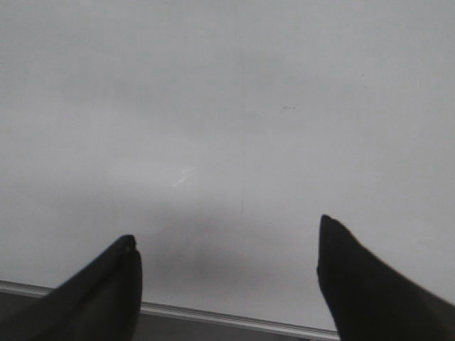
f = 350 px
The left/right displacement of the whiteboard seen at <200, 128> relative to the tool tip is 24 millimeters to the left.
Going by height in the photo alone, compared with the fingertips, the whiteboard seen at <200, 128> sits higher.
